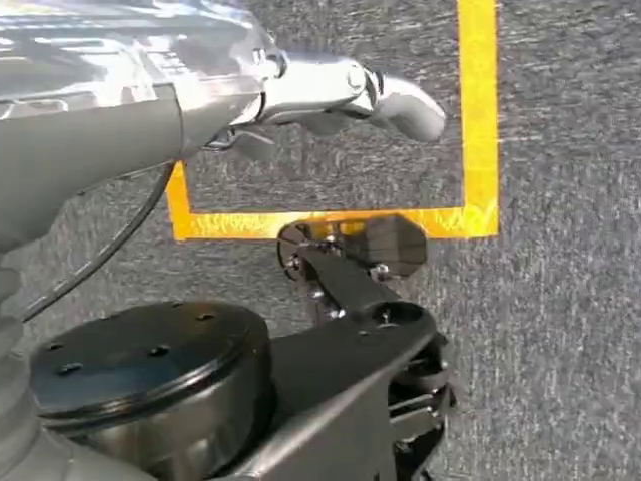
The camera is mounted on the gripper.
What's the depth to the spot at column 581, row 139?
It's about 27.1 centimeters away.
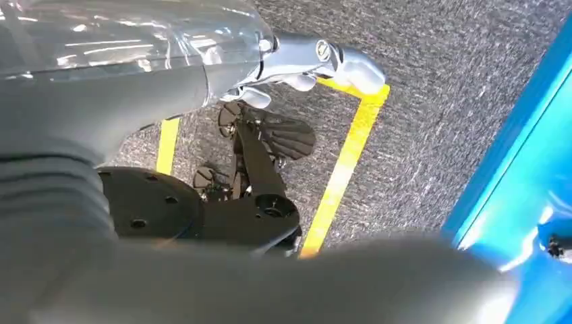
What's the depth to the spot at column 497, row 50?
It's about 27.9 centimeters away.
